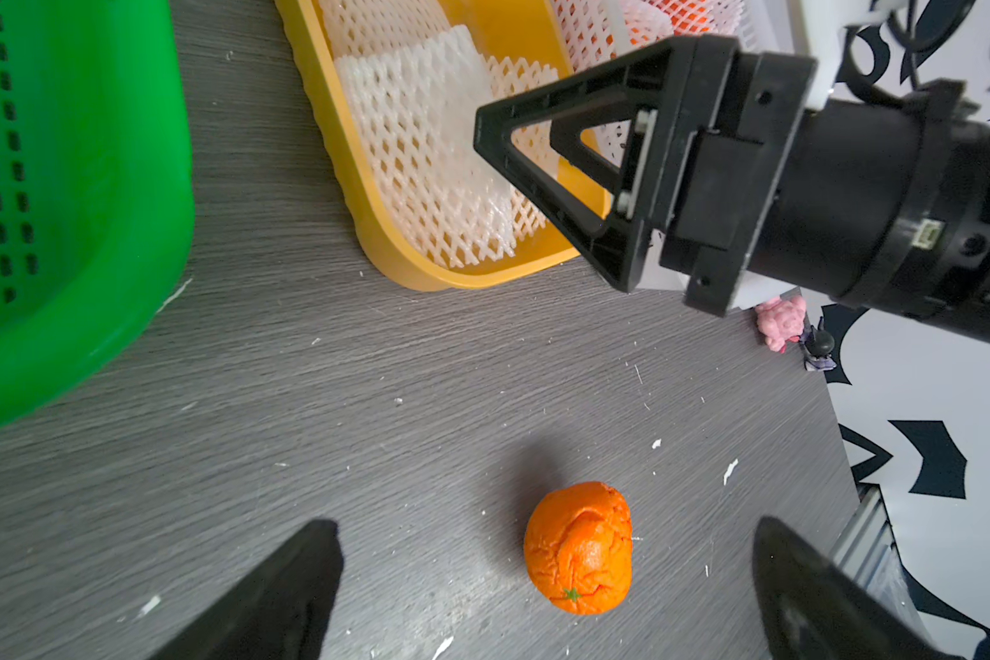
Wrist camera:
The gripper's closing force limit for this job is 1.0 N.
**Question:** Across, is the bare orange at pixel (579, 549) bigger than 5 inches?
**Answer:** No.

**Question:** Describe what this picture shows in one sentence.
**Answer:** A black robot gripper reaches over a grey wood-grain table that holds a wrinkled orange, a green basket and a yellow bin lined with white netting.

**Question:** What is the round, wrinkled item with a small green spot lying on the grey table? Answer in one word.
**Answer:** Orange

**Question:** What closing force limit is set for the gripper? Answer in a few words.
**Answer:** 1.0 N

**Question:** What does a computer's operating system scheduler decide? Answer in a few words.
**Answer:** Which task runs next

